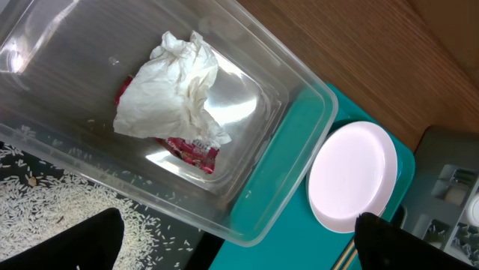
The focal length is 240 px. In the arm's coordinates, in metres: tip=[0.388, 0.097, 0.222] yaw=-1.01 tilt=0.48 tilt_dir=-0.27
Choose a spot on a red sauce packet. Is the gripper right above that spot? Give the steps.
Red sauce packet: at (195, 153)
Going straight down, the gripper lands at: (180, 144)
Error right in the image ≈ 0.017 m
Error up in the image ≈ -0.012 m
Image right, in the arm's axes = (cos(yaw), sin(yaw)) = (cos(-1.01), sin(-1.01)) = (0.532, -0.847)
Image up, in the arm's axes = (-sin(yaw), cos(yaw)) = (0.847, 0.532)
Move = error right * image right + error up * image up = 0.017 * (0.532, -0.847) + (-0.012) * (0.847, 0.532) = (-0.001, -0.021) m
Target = tip + move = (0.388, 0.097) + (-0.001, -0.021) = (0.387, 0.076) m
Length of the move = sqrt((-0.001)^2 + (-0.021)^2) = 0.021 m
Lined up (within 0.02 m)? 0.021 >= 0.02, so no
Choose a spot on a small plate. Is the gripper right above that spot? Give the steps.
Small plate: at (352, 176)
Going straight down, the gripper lands at: (180, 144)
Error right in the image ≈ 0.291 m
Error up in the image ≈ -0.080 m
Image right, in the arm's axes = (cos(yaw), sin(yaw)) = (cos(-1.01), sin(-1.01)) = (0.532, -0.847)
Image up, in the arm's axes = (-sin(yaw), cos(yaw)) = (0.847, 0.532)
Move = error right * image right + error up * image up = 0.291 * (0.532, -0.847) + (-0.080) * (0.847, 0.532) = (0.087, -0.289) m
Target = tip + move = (0.388, 0.097) + (0.087, -0.289) = (0.475, -0.192) m
Length of the move = sqrt(0.087^2 + (-0.289)^2) = 0.302 m
Lined up (within 0.02 m)? 0.302 >= 0.02, so no
